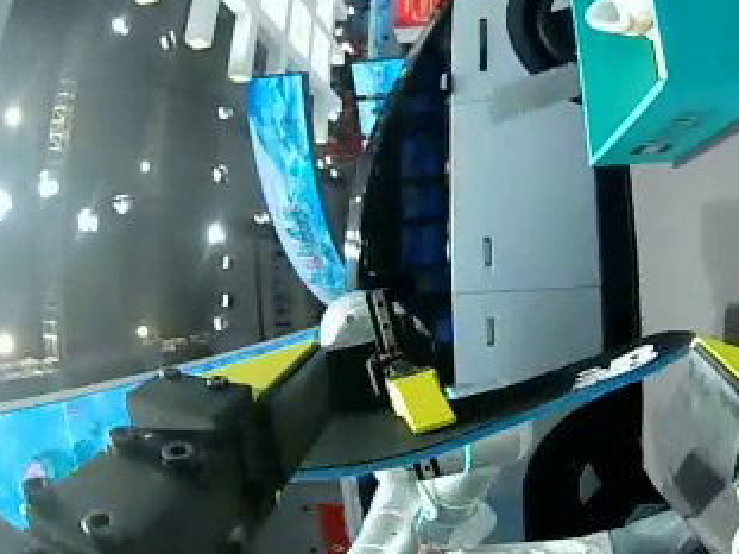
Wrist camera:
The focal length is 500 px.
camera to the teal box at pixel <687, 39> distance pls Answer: 33.5 centimeters
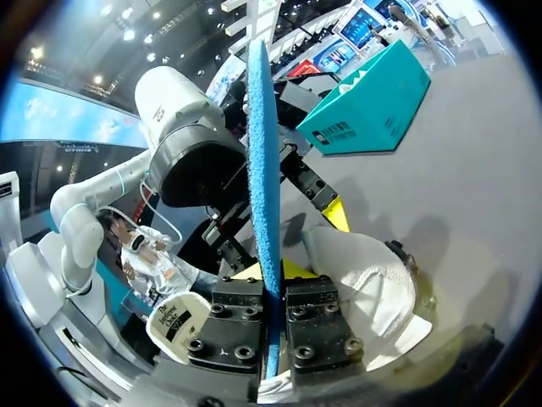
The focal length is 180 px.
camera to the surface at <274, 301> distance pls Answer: 7.8 centimeters
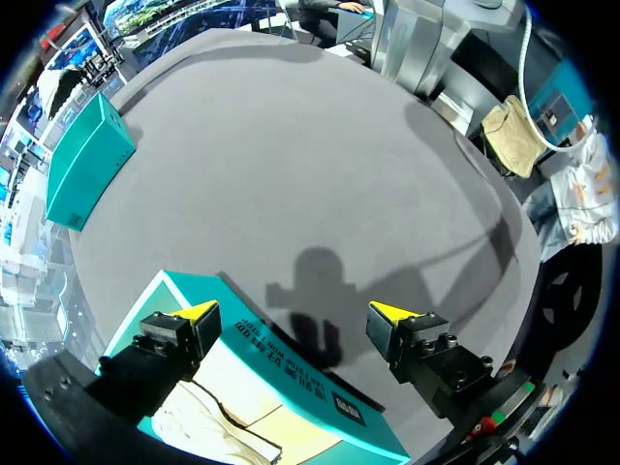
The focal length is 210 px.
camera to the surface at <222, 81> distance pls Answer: 40.7 centimeters
